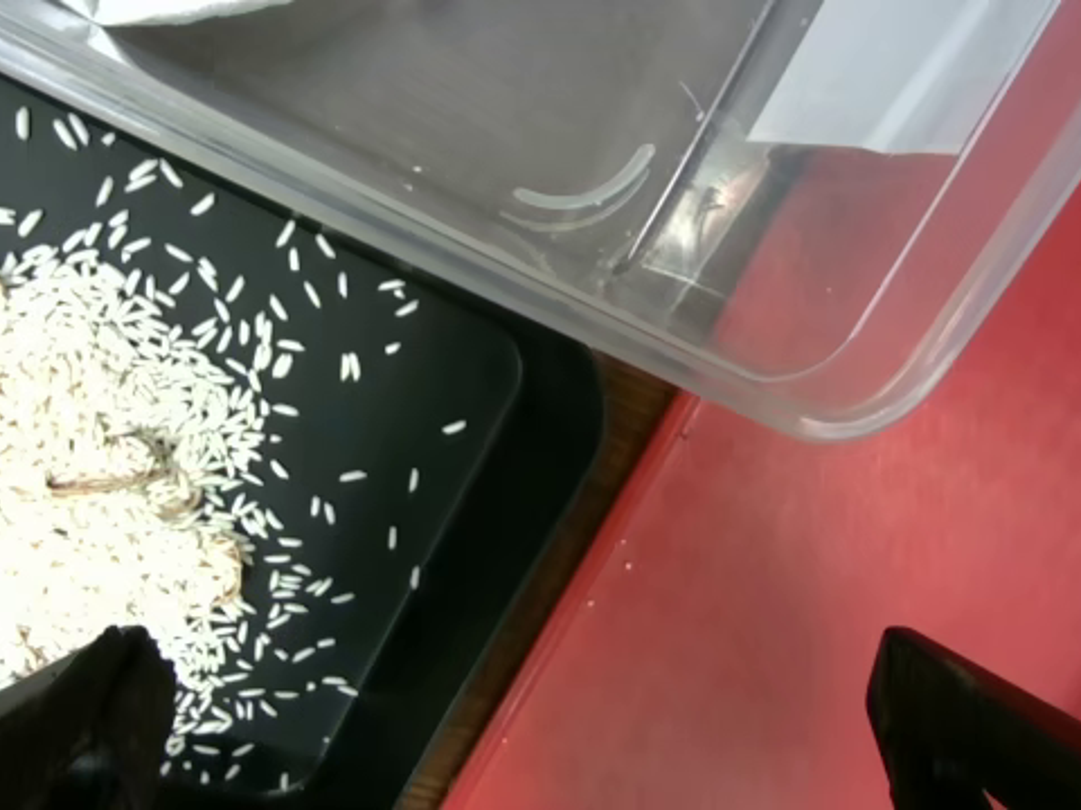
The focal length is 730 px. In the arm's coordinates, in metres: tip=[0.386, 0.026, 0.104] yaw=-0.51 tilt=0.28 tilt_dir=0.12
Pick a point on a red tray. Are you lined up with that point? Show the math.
Red tray: pixel (1019, 527)
Spot straight below the gripper: (424, 415)
Error right in the image ≈ 0.219 m
Error up in the image ≈ -0.059 m
Image right, in the arm's axes = (cos(yaw), sin(yaw)) = (cos(-0.51), sin(-0.51)) = (0.873, -0.488)
Image up, in the arm's axes = (-sin(yaw), cos(yaw)) = (0.488, 0.873)
Move = error right * image right + error up * image up = 0.219 * (0.873, -0.488) + (-0.059) * (0.488, 0.873) = (0.162, -0.158) m
New position = tip + move = (0.386, 0.026) + (0.162, -0.158) = (0.548, -0.132) m
Distance to move = sqrt(0.162^2 + (-0.158)^2) = 0.226 m
Lined up (within 0.02 m)? 0.226 >= 0.02, so no
